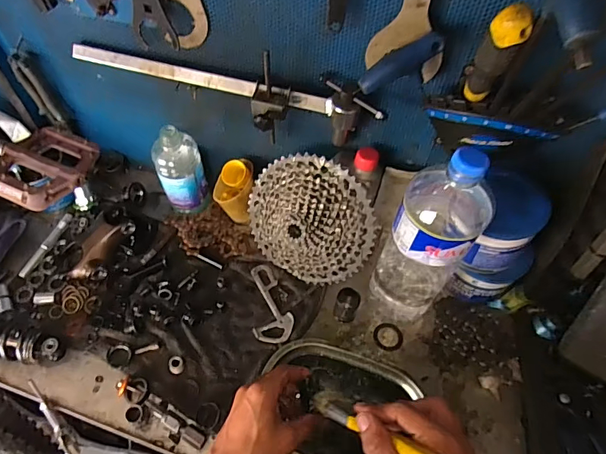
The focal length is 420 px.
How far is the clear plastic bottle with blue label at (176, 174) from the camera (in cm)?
70.0
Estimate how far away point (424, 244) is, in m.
0.47
